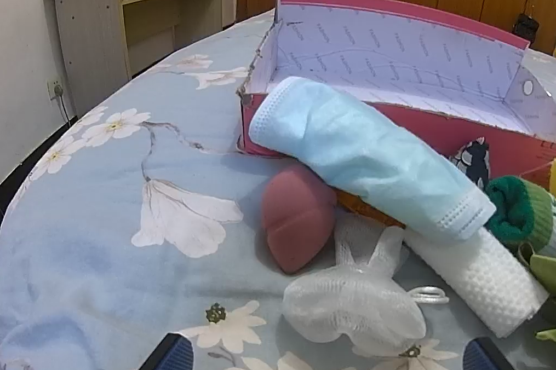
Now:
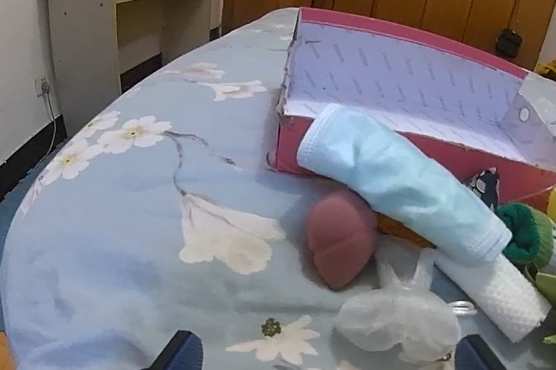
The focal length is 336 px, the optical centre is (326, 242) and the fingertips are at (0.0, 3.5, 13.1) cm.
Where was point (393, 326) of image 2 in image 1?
[337, 314]
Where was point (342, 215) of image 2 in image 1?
[291, 191]
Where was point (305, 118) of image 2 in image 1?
[263, 94]
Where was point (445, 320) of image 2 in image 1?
[402, 308]
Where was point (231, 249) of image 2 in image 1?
[184, 233]
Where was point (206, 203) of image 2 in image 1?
[167, 188]
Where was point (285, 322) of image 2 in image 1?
[231, 307]
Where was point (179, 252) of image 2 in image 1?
[133, 236]
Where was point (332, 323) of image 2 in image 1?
[279, 310]
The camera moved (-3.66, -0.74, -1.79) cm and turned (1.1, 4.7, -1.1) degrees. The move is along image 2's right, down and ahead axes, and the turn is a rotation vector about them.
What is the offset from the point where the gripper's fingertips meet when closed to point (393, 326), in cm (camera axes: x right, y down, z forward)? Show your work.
Match in image 1: (337, 314)
Lens distortion: small
With the camera's turn undone = (337, 314) rotated by (-1.1, -4.7, 1.1) degrees = (308, 321)
Parallax in x = 308 − 393 = -85 px
Pixels from centre = 308 − 326 = -18 px
Depth = (focal length × move right − pixels from centre × move ahead) / parallax = (336 × (-3.66) − (-18) × (-1.79)) / (-85) = (-1229.76 − 32.22) / (-85) = -1261.98 / (-85) = 14.8 cm
Right of the camera ≈ 3.1 cm
Down from the camera ≈ 3.9 cm
Offset = (right, down, depth) − fingertips = (3.1, 3.9, 14.8) − (0.0, 3.5, 13.1) = (3.1, 0.4, 1.7) cm
Would closing now pinch that exact spot? no
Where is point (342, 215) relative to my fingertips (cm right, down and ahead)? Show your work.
Match in image 1: (291, 191)
Lens distortion: small
With the camera's turn undone = (291, 191) rotated by (-1.1, -4.7, 1.1) degrees = (264, 196)
Parallax in x = 264 − 342 = -78 px
Pixels from centre = 264 − 326 = -62 px
Depth = (focal length × move right − pixels from centre × move ahead) / parallax = (336 × (-3.66) − (-62) × (-1.79)) / (-78) = (-1229.76 − 110.98) / (-78) = -1340.74 / (-78) = 17.2 cm
Right of the camera = (x − centre x) × depth / focal length = (342 − 326) × 17.2 / 336 = 0.8 cm
Down from the camera = (y − centre y) × depth / focal length = (215 − 242) × 17.2 / 336 = -1.4 cm
Offset = (right, down, depth) − fingertips = (0.8, -1.4, 17.2) − (0.0, 3.5, 13.1) = (0.8, -4.9, 4.1) cm
Would closing now pinch that exact spot? no
